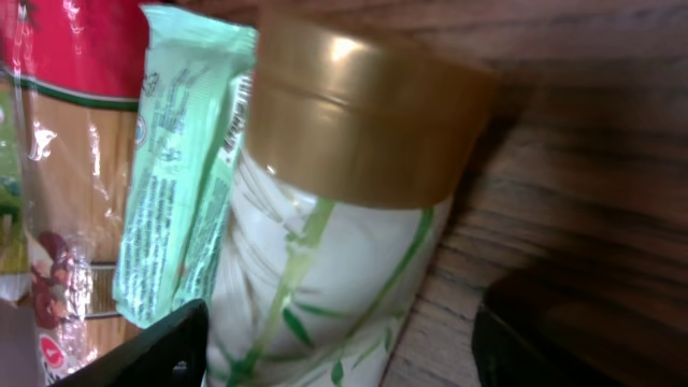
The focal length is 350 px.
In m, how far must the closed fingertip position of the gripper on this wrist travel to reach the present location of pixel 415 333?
0.032

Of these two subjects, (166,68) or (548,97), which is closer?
(548,97)

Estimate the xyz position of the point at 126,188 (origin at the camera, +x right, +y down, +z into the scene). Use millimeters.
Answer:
(-96, -1, 155)

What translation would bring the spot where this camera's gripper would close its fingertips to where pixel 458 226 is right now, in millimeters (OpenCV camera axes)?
(34, -25, 5)

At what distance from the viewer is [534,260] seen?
9.1 cm

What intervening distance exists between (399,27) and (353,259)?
0.070 meters

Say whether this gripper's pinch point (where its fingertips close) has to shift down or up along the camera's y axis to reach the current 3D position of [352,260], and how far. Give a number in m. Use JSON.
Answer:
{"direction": "up", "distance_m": 0.021}

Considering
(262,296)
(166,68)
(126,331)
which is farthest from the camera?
(126,331)

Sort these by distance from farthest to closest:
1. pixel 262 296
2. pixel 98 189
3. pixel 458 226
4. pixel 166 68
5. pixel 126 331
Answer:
pixel 126 331 → pixel 98 189 → pixel 166 68 → pixel 458 226 → pixel 262 296

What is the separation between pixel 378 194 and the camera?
62 mm

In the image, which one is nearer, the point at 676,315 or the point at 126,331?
the point at 676,315

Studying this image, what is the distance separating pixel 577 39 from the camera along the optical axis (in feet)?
0.260

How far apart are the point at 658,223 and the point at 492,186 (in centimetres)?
3.5

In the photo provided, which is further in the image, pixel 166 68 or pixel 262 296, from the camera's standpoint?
pixel 166 68

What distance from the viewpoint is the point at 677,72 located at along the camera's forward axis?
0.072 meters

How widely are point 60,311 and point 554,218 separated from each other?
0.211m

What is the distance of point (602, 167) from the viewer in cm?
8.0

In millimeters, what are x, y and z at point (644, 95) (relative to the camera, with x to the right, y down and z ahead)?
(66, -21, 75)

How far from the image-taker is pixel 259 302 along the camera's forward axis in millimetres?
75

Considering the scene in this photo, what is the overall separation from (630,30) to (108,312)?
8.77 inches

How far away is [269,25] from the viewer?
0.198 feet

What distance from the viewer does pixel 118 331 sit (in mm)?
179

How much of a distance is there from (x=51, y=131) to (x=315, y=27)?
0.145 meters

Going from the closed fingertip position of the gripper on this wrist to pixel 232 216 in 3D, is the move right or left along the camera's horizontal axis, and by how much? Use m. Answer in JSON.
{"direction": "left", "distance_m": 0.023}

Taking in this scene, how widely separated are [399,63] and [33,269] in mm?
199

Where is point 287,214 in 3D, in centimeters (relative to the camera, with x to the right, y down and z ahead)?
(-1.0, 0.4, 6.7)

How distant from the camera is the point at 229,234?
0.078 m
